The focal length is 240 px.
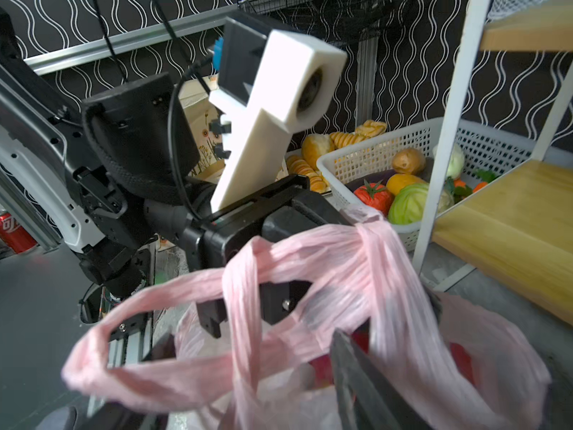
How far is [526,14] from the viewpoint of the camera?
0.645 feet

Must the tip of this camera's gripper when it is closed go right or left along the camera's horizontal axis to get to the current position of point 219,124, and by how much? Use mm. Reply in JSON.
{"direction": "left", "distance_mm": 24}

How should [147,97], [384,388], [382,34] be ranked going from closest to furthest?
1. [384,388]
2. [147,97]
3. [382,34]

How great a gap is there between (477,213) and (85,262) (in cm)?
54.5

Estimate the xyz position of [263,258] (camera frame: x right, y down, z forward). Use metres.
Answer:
(-0.010, 0.016, 0.095)

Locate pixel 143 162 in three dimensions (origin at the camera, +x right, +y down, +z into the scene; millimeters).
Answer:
(-93, -32, 143)

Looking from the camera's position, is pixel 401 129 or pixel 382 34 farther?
pixel 382 34

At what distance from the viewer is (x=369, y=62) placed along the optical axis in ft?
2.47

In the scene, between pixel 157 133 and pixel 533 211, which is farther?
pixel 533 211

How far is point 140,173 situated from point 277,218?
0.10 metres

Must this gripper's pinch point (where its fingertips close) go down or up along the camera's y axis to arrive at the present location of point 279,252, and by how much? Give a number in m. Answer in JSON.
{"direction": "up", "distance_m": 0.034}

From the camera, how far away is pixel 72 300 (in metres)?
0.45

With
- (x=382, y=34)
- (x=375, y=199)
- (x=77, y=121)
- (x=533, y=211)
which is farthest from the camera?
(x=382, y=34)

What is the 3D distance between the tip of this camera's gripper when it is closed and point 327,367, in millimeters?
41

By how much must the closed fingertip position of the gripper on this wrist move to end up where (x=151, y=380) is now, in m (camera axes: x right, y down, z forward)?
(-0.025, -0.002, -0.027)

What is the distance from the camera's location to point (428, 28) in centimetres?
59.8

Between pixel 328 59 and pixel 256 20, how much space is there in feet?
0.11

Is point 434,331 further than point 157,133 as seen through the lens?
No

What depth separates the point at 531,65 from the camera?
477 mm

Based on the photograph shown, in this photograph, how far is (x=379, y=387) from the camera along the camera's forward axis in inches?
2.75

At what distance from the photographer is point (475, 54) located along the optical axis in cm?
19.0

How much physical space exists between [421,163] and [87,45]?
747 mm

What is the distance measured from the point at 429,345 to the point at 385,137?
1.853 feet

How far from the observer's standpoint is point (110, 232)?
0.677 feet

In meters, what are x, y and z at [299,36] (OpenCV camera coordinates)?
(0.004, -0.065, 0.093)

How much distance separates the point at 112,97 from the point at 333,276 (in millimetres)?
148

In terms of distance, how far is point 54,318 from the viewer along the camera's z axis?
1.384ft
